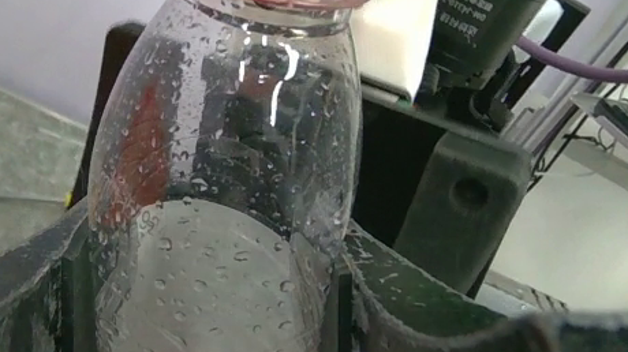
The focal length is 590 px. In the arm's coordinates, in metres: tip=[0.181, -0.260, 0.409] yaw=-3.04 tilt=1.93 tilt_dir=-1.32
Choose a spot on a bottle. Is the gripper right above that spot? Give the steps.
Bottle: at (228, 128)
Where the gripper would land: below the picture
Offset right in the picture ≈ -0.013 m
Offset up in the picture ≈ -0.047 m (measured parallel to the ground, though from here the point appears above the landing spot)
Picture right, in the arm's axes = (cos(yaw), sin(yaw)) = (cos(-3.04), sin(-3.04)) = (-0.995, -0.101)
Picture up, in the arm's axes = (-sin(yaw), cos(yaw)) = (0.101, -0.995)
Move = offset right · picture right + offset up · picture up = -0.013 · (-0.995, -0.101) + (-0.047) · (0.101, -0.995) = (0.008, 0.048) m
Goal = tip + move = (0.181, -0.260) + (0.008, 0.048) = (0.189, -0.212) m
Distance to move = √(0.008² + 0.048²) = 0.049 m
Lined up (within 0.02 m)? 0.049 ≥ 0.02, so no
